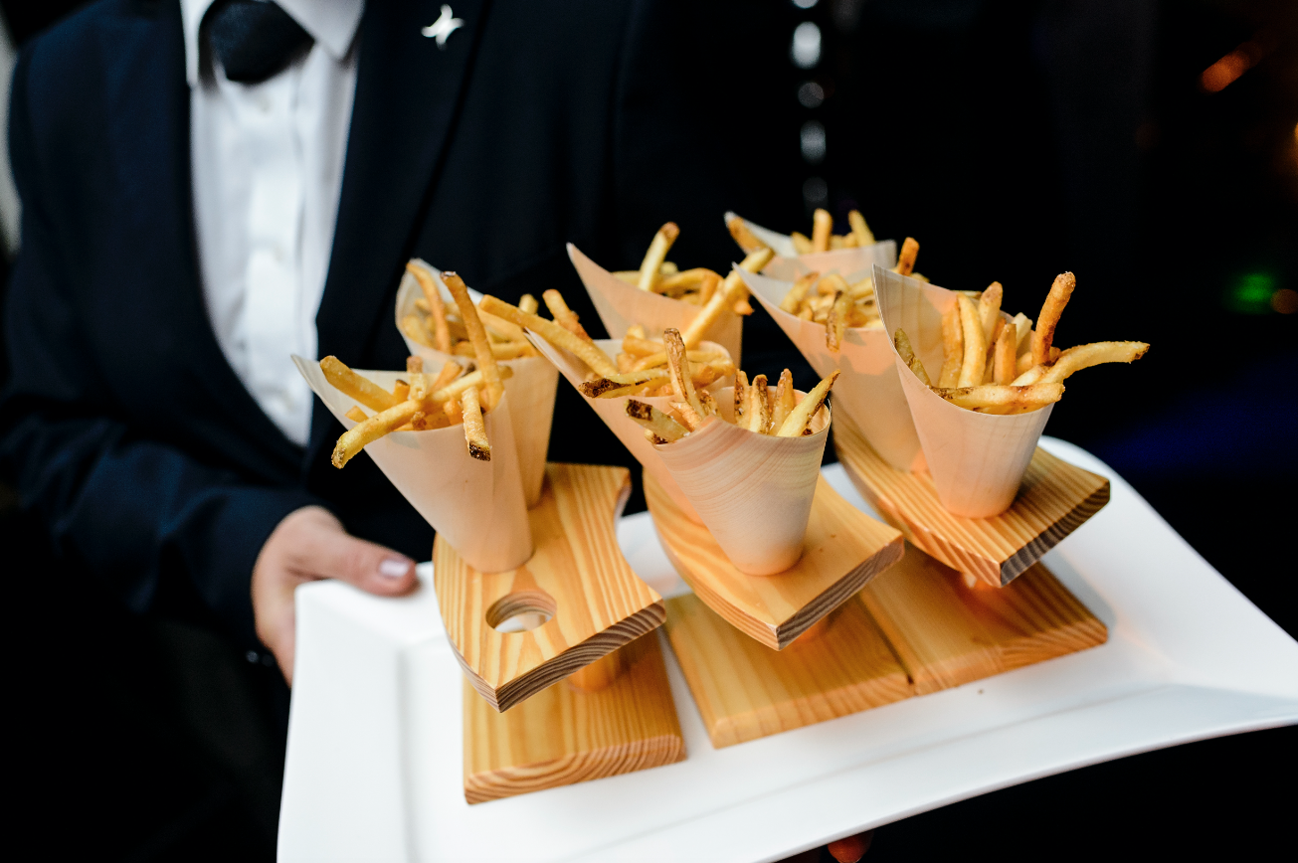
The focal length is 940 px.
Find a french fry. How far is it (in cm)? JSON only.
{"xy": [476, 340], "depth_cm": 43.5}
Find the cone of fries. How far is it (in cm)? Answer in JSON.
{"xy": [980, 383], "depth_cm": 42.9}
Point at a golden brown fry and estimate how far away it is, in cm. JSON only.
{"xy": [553, 335], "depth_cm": 42.9}
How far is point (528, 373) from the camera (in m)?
0.471
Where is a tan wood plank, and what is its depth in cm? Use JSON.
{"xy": [974, 536], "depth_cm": 44.0}
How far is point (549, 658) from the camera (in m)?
0.413
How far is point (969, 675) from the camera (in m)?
0.475
